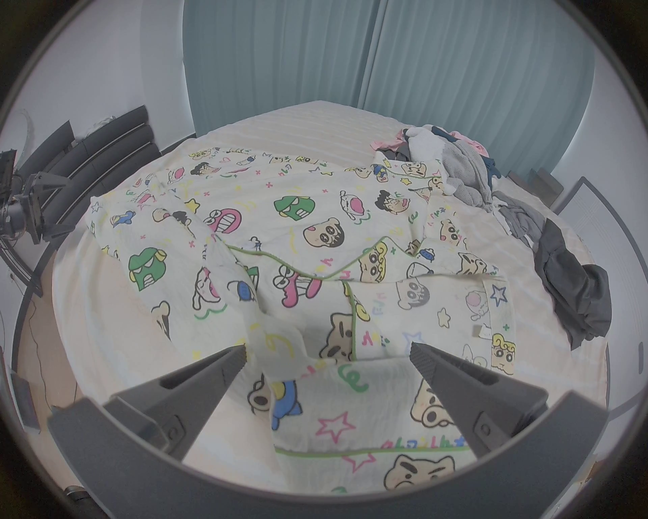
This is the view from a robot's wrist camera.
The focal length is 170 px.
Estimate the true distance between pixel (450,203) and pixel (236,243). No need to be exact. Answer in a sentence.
The segment joining pixel (450,203) and pixel (236,243) has a length of 39 cm.
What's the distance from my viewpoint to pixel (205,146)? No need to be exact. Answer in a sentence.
The photo places pixel (205,146) at a depth of 34 cm.
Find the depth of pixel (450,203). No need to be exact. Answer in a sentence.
Pixel (450,203) is at a depth of 30 cm.
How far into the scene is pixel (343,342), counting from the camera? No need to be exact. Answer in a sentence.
The photo places pixel (343,342) at a depth of 13 cm.
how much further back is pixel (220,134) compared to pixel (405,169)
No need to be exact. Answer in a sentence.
With pixel (405,169) set to zero depth, pixel (220,134) sits at 9 cm.
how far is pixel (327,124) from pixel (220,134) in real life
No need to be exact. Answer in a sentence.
The direct distance between pixel (220,134) and pixel (327,124) works out to 35 cm.
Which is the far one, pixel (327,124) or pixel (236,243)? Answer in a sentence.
Between pixel (327,124) and pixel (236,243), the more distant from the lens is pixel (327,124).
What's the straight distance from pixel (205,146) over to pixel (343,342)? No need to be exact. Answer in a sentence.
The Euclidean distance from pixel (205,146) to pixel (343,342) measures 51 cm.
